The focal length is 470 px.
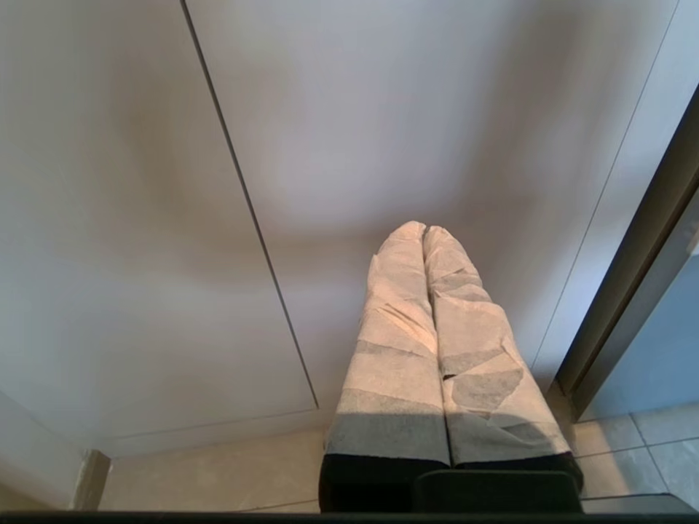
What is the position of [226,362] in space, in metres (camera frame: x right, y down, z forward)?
(-0.206, 0.168, 0.809)

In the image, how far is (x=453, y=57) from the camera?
450 mm

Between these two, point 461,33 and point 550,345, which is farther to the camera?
point 550,345

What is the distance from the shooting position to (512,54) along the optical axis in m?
0.456

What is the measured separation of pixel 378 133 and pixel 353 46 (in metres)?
0.096

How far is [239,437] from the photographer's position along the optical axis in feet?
3.512

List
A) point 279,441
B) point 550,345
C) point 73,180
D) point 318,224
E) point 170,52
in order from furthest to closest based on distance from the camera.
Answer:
point 279,441, point 550,345, point 318,224, point 73,180, point 170,52

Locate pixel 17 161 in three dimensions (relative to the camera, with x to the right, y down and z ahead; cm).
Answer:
(-31.8, -9.6, 47.7)

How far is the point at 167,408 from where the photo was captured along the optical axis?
0.906 meters

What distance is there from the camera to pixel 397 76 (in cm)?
45.9

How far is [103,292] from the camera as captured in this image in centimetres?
63.2

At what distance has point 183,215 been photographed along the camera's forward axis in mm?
553

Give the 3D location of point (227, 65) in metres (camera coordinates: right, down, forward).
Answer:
(-0.108, -0.174, 0.431)

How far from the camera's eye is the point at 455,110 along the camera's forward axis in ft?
1.623

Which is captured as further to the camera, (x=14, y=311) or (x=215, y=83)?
(x=14, y=311)

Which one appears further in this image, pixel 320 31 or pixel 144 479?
pixel 144 479

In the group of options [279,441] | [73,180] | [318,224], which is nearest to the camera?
[73,180]

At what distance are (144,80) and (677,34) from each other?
20.12 inches

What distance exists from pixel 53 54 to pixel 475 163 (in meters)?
0.417

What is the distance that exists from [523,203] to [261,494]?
2.721 ft

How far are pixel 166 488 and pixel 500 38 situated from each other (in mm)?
1086

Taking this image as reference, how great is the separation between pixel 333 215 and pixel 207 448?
0.767 m

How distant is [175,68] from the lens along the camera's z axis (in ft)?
1.407
